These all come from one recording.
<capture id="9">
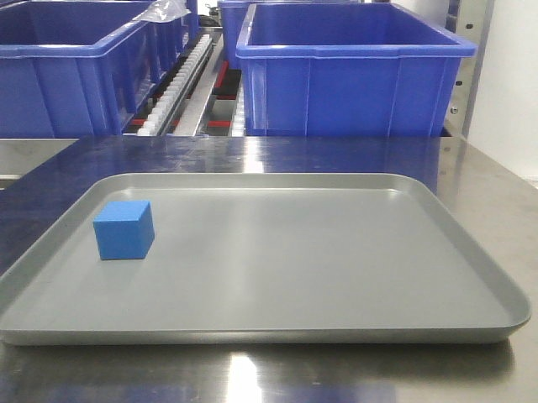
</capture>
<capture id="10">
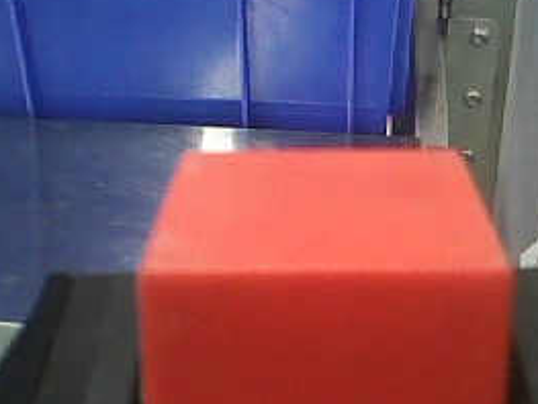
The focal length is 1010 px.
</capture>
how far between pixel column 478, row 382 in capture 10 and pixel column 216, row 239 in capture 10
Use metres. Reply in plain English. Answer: Around 0.028 m, point to point.
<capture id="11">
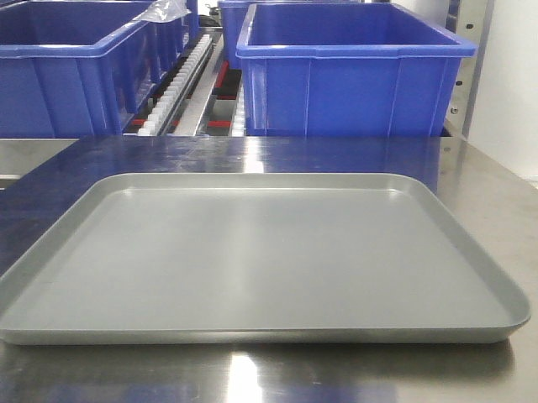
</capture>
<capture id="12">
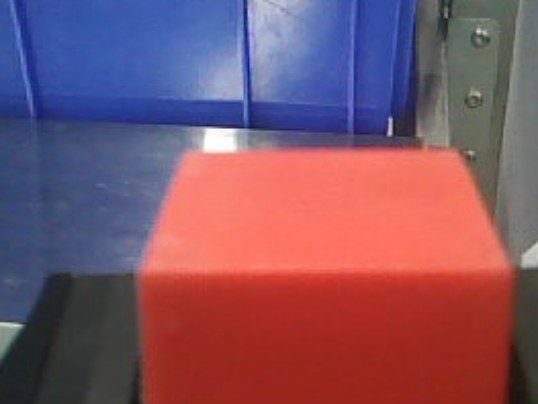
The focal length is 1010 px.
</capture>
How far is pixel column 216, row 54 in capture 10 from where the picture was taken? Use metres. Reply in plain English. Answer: It's roughly 0.580 m from the lens.
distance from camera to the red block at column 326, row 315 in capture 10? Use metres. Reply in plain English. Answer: Roughly 0.090 m.
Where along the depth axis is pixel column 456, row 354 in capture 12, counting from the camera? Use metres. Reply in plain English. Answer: Maybe 0.091 m.
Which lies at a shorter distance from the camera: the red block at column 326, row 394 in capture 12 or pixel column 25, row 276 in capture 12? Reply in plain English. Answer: The red block at column 326, row 394 in capture 12 is closer to the camera.
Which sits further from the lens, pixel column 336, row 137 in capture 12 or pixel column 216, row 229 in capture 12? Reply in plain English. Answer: Looks like pixel column 336, row 137 in capture 12.
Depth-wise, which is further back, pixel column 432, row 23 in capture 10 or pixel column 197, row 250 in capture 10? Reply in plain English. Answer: Pixel column 432, row 23 in capture 10.
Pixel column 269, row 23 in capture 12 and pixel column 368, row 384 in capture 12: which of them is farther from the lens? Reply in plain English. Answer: Pixel column 269, row 23 in capture 12 lies farther out.
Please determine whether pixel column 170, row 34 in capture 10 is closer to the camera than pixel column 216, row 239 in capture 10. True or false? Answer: False.
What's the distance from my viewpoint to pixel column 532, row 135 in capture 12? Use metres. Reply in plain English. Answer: Maybe 0.870 m.
